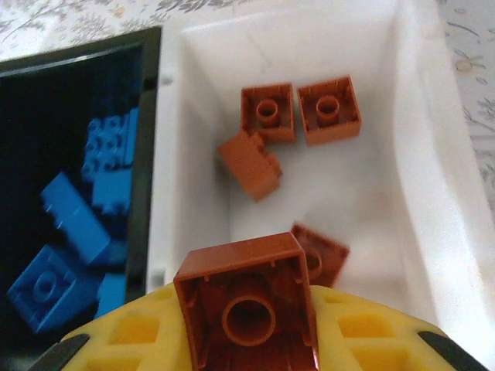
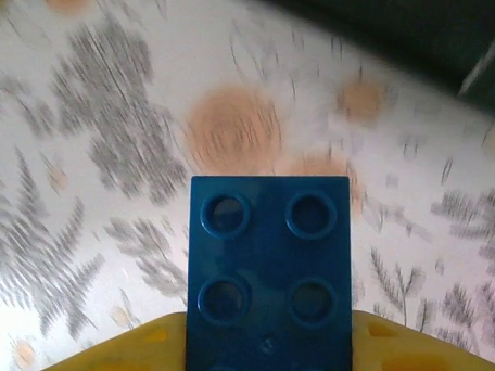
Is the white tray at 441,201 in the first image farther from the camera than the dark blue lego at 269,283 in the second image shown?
yes
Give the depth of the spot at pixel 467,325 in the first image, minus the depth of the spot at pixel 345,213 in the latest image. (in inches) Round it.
1 inch
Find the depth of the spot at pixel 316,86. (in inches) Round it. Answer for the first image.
about 7 inches
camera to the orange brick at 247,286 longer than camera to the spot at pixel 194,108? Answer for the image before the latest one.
no
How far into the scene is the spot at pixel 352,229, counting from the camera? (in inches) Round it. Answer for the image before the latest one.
about 7 inches
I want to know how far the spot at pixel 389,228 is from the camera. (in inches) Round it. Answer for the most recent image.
about 6 inches
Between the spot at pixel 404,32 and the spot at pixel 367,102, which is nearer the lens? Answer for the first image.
the spot at pixel 404,32
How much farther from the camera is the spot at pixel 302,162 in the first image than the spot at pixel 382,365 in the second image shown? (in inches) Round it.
5 inches
